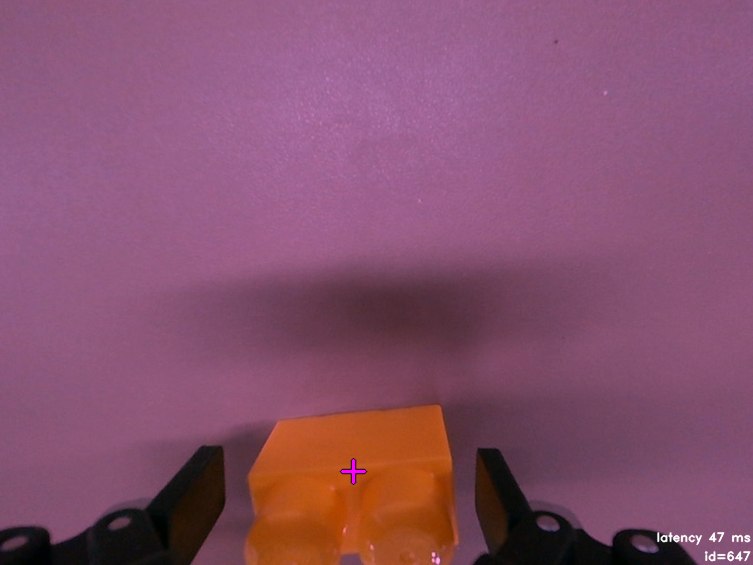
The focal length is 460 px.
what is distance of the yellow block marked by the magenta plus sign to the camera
0.134 meters
